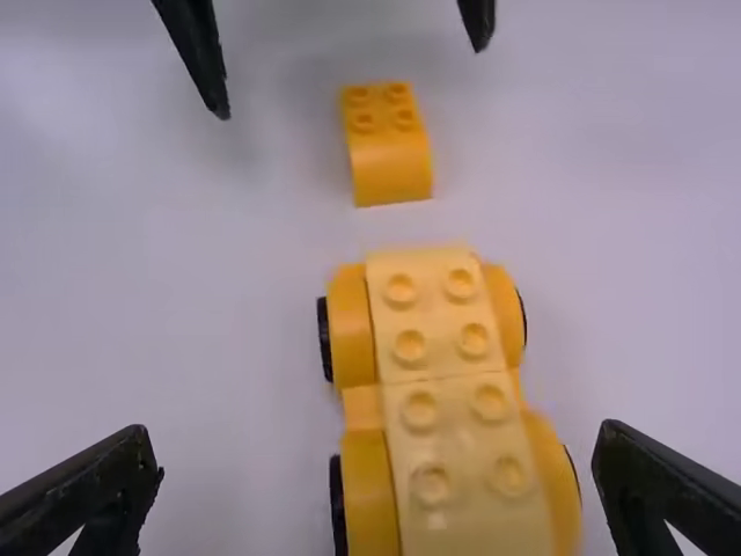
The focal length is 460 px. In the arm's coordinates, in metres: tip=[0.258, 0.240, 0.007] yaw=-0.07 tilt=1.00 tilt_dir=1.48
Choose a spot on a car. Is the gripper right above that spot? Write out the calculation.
Car: at (446, 395)
Going straight down, the gripper lands at: (373, 462)
Error right in the image ≈ 0.017 m
Error up in the image ≈ 0.013 m
Image right, in the arm's axes = (cos(yaw), sin(yaw)) = (cos(-0.07), sin(-0.07)) = (0.998, -0.070)
Image up, in the arm's axes = (-sin(yaw), cos(yaw)) = (0.070, 0.998)
Move = error right × image right + error up × image up = 0.017 × (0.998, -0.070) + 0.013 × (0.070, 0.998) = (0.018, 0.012) m
New position = tip + move = (0.258, 0.240) + (0.018, 0.012) = (0.276, 0.252) m
Distance to move = √(0.018² + 0.012²) = 0.022 m
Lined up (within 0.02 m)? 0.022 ≥ 0.02, so no
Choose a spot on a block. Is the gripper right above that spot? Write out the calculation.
Block: at (388, 144)
Going straight down, the gripper lands at: (373, 462)
Error right in the image ≈ 0.007 m
Error up in the image ≈ 0.118 m
Image right, in the arm's axes = (cos(yaw), sin(yaw)) = (cos(-0.07), sin(-0.07)) = (0.998, -0.070)
Image up, in the arm's axes = (-sin(yaw), cos(yaw)) = (0.070, 0.998)
Move = error right × image right + error up × image up = 0.007 × (0.998, -0.070) + 0.118 × (0.070, 0.998) = (0.015, 0.117) m
New position = tip + move = (0.258, 0.240) + (0.015, 0.117) = (0.273, 0.357) m
Distance to move = √(0.015² + 0.117²) = 0.118 m
Lined up (within 0.02 m)? 0.118 ≥ 0.02, so no
